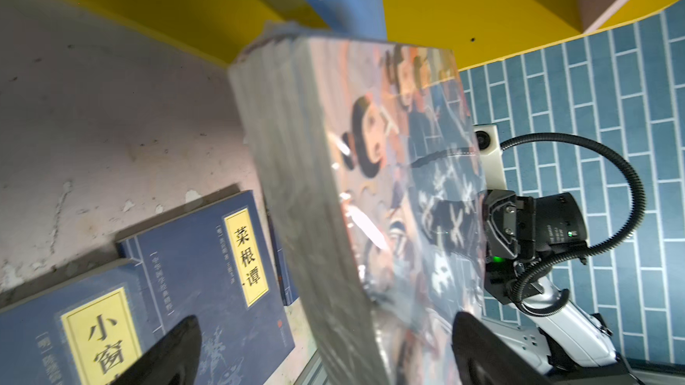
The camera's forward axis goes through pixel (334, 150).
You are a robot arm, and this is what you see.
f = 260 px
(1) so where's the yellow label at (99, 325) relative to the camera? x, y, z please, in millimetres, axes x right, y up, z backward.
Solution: (-141, -88, -162)
